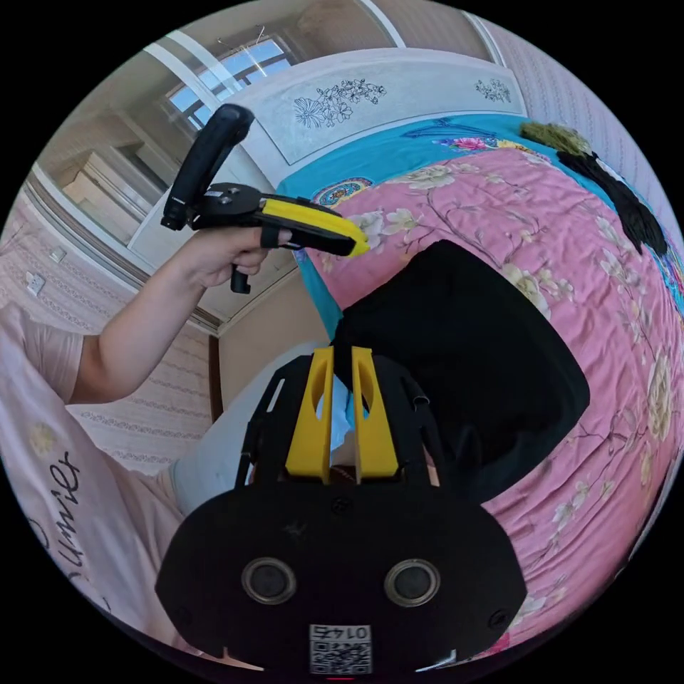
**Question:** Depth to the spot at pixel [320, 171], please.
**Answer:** About 64.6 centimetres.

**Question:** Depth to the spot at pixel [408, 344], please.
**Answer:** About 26.4 centimetres.

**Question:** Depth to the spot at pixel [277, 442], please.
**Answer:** About 6.6 centimetres.

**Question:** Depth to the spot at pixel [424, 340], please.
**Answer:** About 25.5 centimetres.

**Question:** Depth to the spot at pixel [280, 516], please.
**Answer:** About 4.0 centimetres.

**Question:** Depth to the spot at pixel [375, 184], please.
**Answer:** About 47.4 centimetres.

